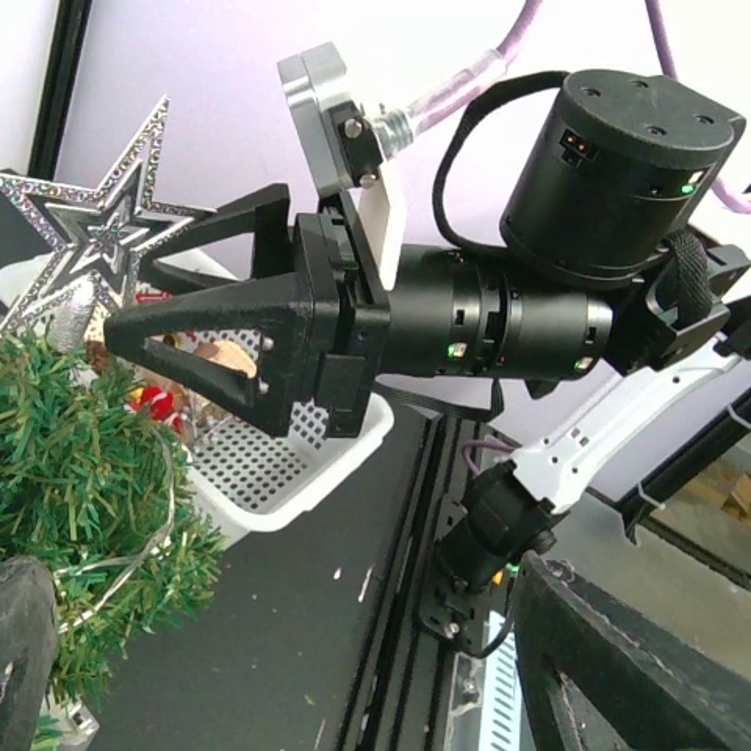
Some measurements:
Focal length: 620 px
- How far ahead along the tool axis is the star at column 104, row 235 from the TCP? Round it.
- 13 cm.
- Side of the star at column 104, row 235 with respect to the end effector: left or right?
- Left.
